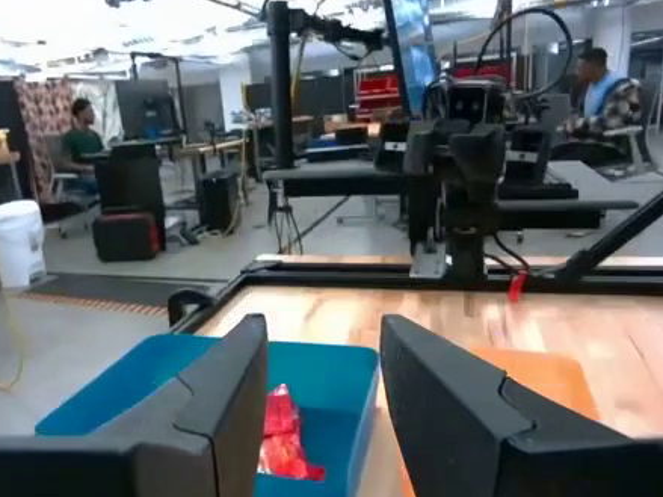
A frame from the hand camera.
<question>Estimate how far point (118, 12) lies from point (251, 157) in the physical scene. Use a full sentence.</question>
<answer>The distance from point (251, 157) to point (118, 12) is 2.02 m.</answer>
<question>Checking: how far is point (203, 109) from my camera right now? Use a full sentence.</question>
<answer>From the lens, point (203, 109) is about 5.22 m away.</answer>
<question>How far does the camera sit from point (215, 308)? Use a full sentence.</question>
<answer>Point (215, 308) is at a depth of 0.74 m.</answer>
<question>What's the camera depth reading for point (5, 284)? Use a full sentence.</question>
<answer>Point (5, 284) sits 3.77 m from the camera.</answer>
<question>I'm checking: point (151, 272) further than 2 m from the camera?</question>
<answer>yes</answer>
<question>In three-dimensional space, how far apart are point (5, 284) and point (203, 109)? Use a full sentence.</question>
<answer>The straight-line distance between point (5, 284) and point (203, 109) is 2.66 m.</answer>
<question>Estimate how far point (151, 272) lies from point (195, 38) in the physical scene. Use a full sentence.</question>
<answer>A string stretched from point (195, 38) to point (151, 272) would measure 2.64 m.</answer>
